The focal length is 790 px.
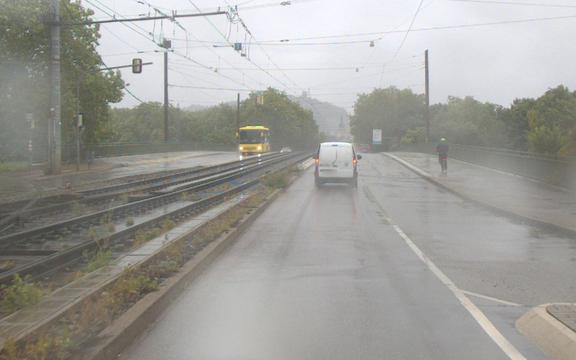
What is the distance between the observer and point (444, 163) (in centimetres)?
4397

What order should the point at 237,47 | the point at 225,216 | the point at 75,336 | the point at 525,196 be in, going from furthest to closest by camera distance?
the point at 237,47
the point at 525,196
the point at 225,216
the point at 75,336

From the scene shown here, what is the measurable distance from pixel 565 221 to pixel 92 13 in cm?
4918

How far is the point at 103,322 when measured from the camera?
6.50m

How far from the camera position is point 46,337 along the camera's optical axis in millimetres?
5799

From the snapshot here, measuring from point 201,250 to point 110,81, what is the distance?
50706 mm

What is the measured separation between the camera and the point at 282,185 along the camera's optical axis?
29.0 meters

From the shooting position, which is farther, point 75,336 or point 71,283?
point 71,283

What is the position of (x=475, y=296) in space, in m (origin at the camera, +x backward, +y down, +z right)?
(-8.56, 1.20, 2.03)

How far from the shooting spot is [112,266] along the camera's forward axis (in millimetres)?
9309

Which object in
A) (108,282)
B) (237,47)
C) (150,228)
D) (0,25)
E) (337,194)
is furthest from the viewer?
(0,25)

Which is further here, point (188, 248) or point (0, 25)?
point (0, 25)

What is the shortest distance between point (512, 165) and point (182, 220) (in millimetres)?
28939

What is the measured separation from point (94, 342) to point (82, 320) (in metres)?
0.77

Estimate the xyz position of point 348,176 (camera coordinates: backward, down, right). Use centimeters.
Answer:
(-3094, -13, 236)

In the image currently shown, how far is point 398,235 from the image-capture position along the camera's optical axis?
14470 mm

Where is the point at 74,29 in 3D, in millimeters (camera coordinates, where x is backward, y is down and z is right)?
(-58135, -10435, -15424)

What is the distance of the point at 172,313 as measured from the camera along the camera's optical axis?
772cm

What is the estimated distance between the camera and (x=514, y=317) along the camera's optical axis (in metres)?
7.32

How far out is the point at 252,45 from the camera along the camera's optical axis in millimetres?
36274

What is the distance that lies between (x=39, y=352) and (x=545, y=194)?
22.6 meters

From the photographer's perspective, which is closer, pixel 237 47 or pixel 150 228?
pixel 150 228

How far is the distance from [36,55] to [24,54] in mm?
5509
